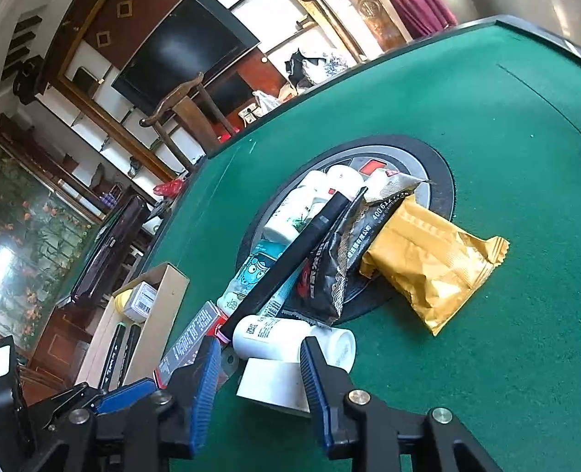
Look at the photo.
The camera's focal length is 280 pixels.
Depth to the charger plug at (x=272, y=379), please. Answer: Approximately 12.8 centimetres.
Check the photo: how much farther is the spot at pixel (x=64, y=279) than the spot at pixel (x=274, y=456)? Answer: 221.7 centimetres, approximately.
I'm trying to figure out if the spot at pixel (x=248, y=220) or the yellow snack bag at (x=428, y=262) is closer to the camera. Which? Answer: The yellow snack bag at (x=428, y=262) is closer to the camera.
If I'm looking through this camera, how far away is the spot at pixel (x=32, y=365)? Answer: 164.7 centimetres from the camera.
